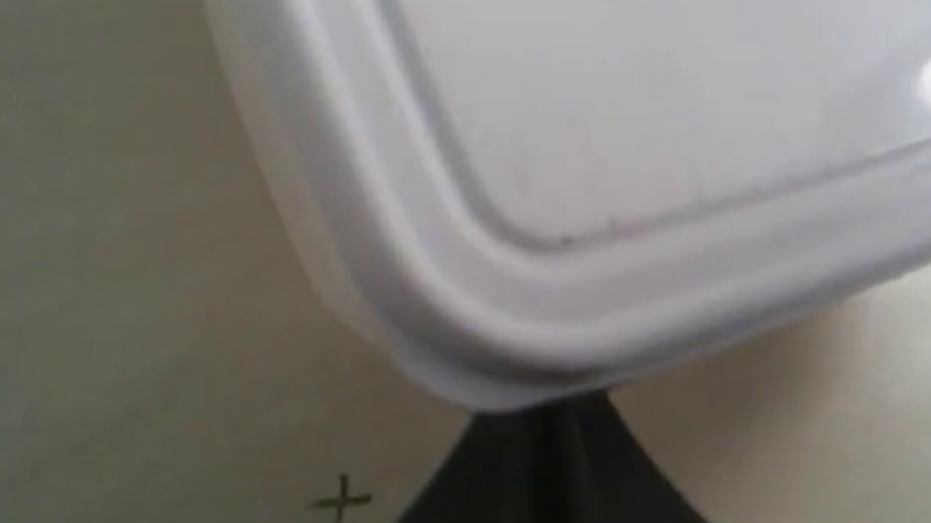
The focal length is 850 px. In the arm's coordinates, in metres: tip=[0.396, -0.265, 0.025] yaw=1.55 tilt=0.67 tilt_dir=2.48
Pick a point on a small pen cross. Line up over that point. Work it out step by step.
Small pen cross: at (343, 501)
Going straight down, the gripper lands at: (443, 407)
Error right in the image: about -0.019 m
Error up in the image: about -0.015 m
Image right, in the arm's axes = (cos(yaw), sin(yaw)) = (cos(1.55), sin(1.55)) = (0.021, 1.000)
Image up, in the arm's axes = (-sin(yaw), cos(yaw)) = (-1.000, 0.021)
Move = error right * image right + error up * image up = -0.019 * (0.021, 1.000) + (-0.015) * (-1.000, 0.021) = (0.015, -0.019) m
Goal = tip + move = (0.396, -0.265) + (0.015, -0.019) = (0.411, -0.284) m
Length of the move = sqrt(0.015^2 + (-0.019)^2) = 0.024 m
Lined up to begin with (within 0.02 m)? 0.024 >= 0.02, so no
